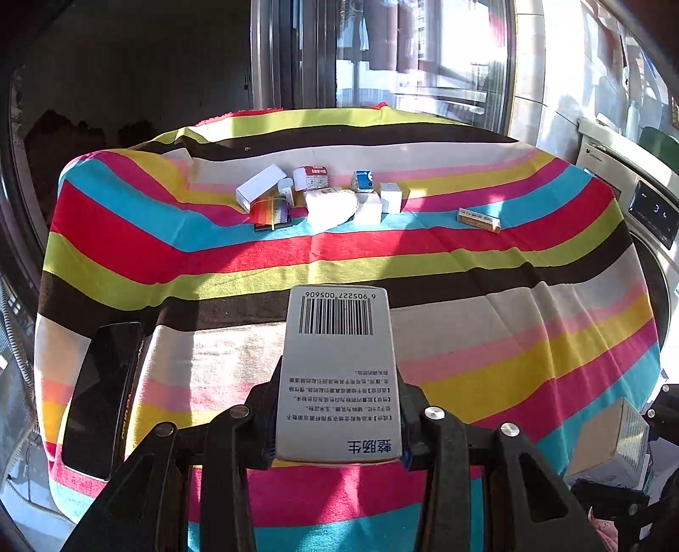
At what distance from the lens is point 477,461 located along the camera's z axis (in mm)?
63

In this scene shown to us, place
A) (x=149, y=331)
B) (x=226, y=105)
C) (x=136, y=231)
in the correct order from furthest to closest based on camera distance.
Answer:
(x=226, y=105) > (x=136, y=231) > (x=149, y=331)

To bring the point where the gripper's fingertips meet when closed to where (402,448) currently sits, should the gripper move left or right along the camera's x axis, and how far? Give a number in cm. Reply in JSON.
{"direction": "right", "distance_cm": 2.2}

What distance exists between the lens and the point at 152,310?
259 millimetres

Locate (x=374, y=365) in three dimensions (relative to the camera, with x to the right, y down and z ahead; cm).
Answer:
(1.4, 2.8, 9.4)

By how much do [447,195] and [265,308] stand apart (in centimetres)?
42.5

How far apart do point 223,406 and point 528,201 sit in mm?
624

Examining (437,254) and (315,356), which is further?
(437,254)

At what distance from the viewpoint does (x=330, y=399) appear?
0.086 metres

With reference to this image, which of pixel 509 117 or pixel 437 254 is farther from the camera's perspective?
pixel 509 117

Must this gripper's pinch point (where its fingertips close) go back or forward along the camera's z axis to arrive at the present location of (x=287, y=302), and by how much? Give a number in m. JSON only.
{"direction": "forward", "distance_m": 0.145}

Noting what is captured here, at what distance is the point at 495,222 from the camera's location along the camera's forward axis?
1.326ft

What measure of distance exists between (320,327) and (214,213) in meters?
0.389

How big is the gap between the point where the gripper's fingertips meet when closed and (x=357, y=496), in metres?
0.104

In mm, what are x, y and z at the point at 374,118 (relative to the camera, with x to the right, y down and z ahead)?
(83, -361, 460)

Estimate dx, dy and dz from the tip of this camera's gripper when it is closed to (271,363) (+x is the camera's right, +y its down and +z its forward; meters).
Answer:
(-0.055, 0.029, 0.088)

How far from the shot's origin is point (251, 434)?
73 millimetres

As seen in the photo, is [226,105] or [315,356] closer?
[315,356]

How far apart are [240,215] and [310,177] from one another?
142 millimetres

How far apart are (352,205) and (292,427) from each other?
0.360 metres

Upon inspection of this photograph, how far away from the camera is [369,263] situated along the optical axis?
12.88 inches

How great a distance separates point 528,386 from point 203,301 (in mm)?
355

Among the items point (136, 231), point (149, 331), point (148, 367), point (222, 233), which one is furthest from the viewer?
point (222, 233)

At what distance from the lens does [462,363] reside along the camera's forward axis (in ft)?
0.706

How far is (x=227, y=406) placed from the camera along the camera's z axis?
184 mm

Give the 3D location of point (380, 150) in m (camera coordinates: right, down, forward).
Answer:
(0.093, -0.288, 0.477)

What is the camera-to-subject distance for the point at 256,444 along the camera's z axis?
0.229 feet
